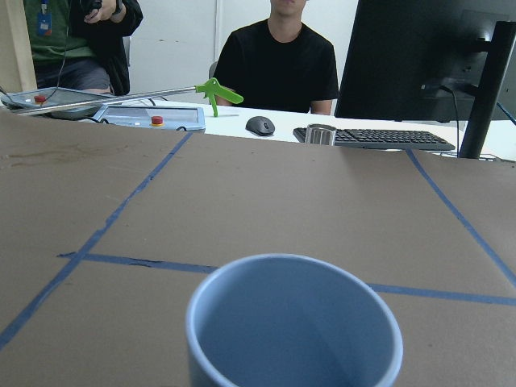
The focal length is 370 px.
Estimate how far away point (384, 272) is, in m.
0.344
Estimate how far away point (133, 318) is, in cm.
26.9
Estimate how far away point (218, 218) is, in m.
0.411
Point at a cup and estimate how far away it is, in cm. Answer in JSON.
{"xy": [276, 320], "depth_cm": 17.9}
